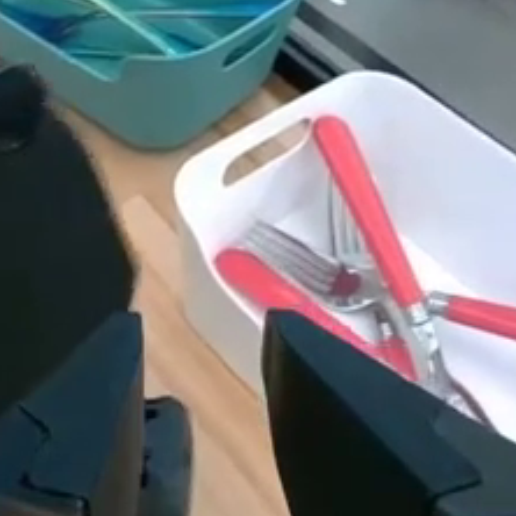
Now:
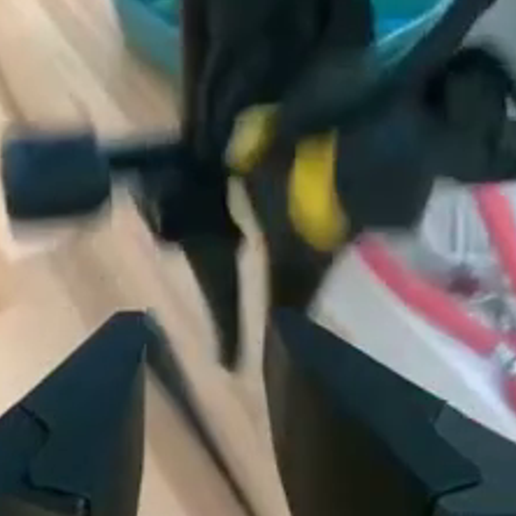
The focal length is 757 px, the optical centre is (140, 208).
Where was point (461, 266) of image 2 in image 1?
[340, 269]
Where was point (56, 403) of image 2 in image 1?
on the gripper
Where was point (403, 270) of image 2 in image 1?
[277, 279]
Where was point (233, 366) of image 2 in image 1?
hidden
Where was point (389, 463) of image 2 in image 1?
on the gripper
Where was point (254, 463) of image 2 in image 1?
hidden
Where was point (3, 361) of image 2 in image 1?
out of view
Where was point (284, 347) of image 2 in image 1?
on the gripper
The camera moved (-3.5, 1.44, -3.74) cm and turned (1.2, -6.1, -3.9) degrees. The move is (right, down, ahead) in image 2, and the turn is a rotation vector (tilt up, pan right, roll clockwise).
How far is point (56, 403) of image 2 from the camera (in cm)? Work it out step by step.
Match in image 1: it moves with the camera, so can't triangulate
Depth ≈ 7.5 cm
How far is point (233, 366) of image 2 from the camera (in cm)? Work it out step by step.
Match in image 1: hidden, so can't triangulate
Depth ≈ 29.0 cm
